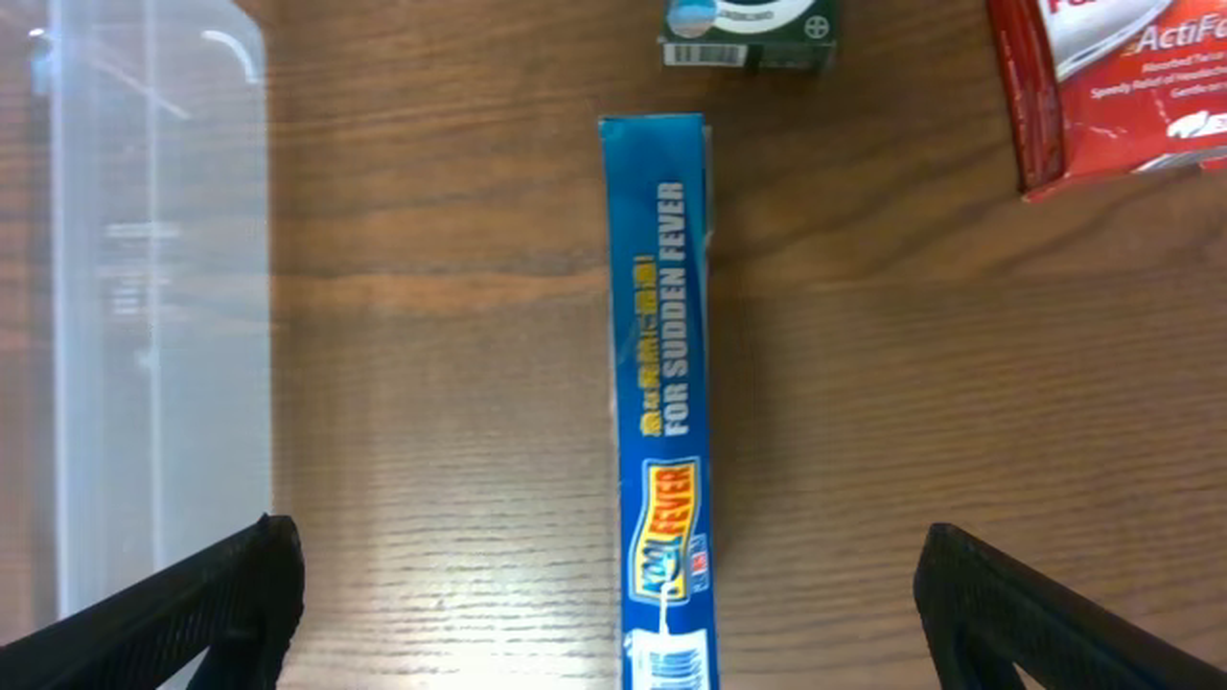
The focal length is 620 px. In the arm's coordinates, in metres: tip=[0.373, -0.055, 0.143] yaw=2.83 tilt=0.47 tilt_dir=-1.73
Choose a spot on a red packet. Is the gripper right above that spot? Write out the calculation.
Red packet: pixel (1122, 87)
Going straight down, the gripper lands at: (625, 498)
Error right in the image ≈ 0.157 m
Error up in the image ≈ 0.122 m
Image right, in the arm's axes = (cos(yaw), sin(yaw)) = (cos(2.83), sin(2.83)) = (-0.952, 0.307)
Image up, in the arm's axes = (-sin(yaw), cos(yaw)) = (-0.307, -0.952)
Move = error right × image right + error up × image up = 0.157 × (-0.952, 0.307) + 0.122 × (-0.307, -0.952) = (-0.187, -0.068) m
Target = tip + move = (0.373, -0.055) + (-0.187, -0.068) = (0.186, -0.123) m
Length of the move = √((-0.187)² + (-0.068)²) = 0.199 m
Lined up (within 0.02 m)? 0.199 ≥ 0.02, so no
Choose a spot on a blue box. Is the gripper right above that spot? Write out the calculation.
Blue box: pixel (662, 384)
Going straight down, the gripper lands at: (625, 498)
Error right in the image ≈ 0.008 m
Error up in the image ≈ 0.027 m
Image right, in the arm's axes = (cos(yaw), sin(yaw)) = (cos(2.83), sin(2.83)) = (-0.952, 0.307)
Image up, in the arm's axes = (-sin(yaw), cos(yaw)) = (-0.307, -0.952)
Move = error right × image right + error up × image up = 0.008 × (-0.952, 0.307) + 0.027 × (-0.307, -0.952) = (-0.016, -0.023) m
Target = tip + move = (0.373, -0.055) + (-0.016, -0.023) = (0.357, -0.078) m
Length of the move = √((-0.016)² + (-0.023)²) = 0.028 m
Lined up (within 0.02 m)? 0.028 ≥ 0.02, so no
